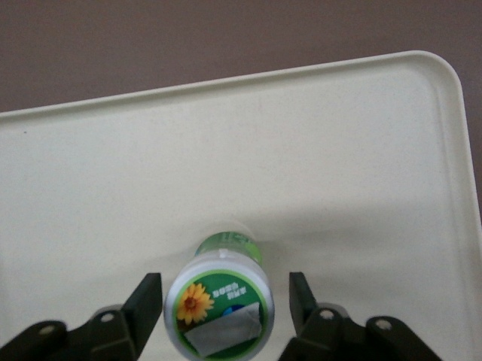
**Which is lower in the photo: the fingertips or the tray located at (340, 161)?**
the fingertips

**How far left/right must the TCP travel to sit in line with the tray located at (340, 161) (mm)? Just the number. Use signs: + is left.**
-85

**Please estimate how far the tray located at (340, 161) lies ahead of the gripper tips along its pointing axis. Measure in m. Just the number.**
0.081

